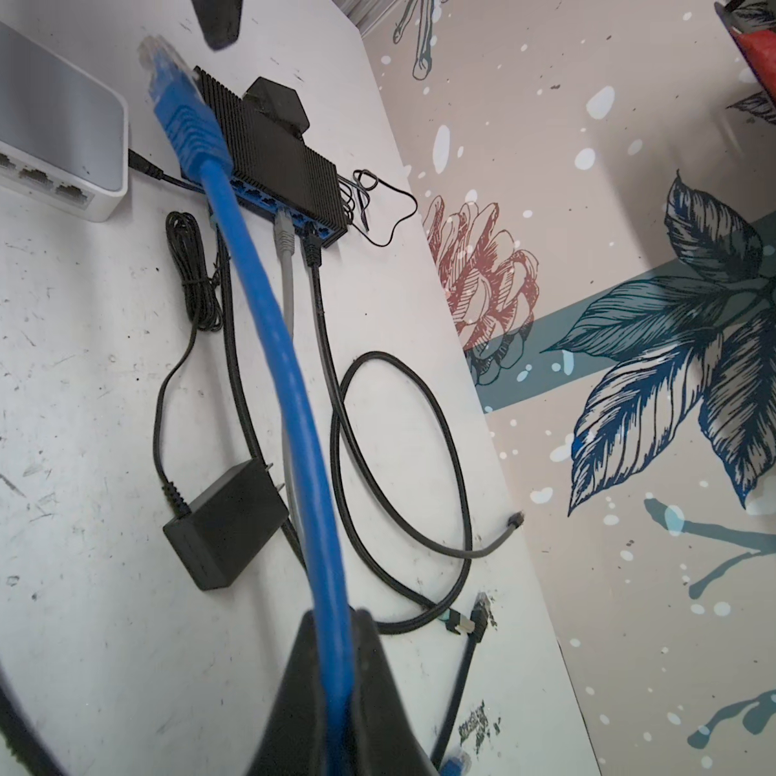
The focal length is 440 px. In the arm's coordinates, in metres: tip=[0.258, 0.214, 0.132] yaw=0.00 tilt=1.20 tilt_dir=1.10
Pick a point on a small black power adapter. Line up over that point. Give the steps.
Small black power adapter: pixel (233, 518)
Spot straight below the gripper: (81, 638)
Gap right in the picture ≈ 0.046 m
Gap up in the picture ≈ 0.046 m
Picture right, in the arm's axes = (cos(yaw), sin(yaw)) = (cos(0.00), sin(0.00)) = (1.000, 0.000)
Picture up, in the arm's axes = (-sin(yaw), cos(yaw)) = (0.000, 1.000)
Move = gap right × picture right + gap up × picture up = 0.046 × (1.000, 0.000) + 0.046 × (0.000, 1.000) = (0.046, 0.046) m
Target = tip + move = (0.258, 0.214) + (0.046, 0.046) = (0.304, 0.260) m
Distance to move = √(0.046² + 0.046²) = 0.065 m
Lined up before the move (within 0.02 m)? 0.065 ≥ 0.02, so no
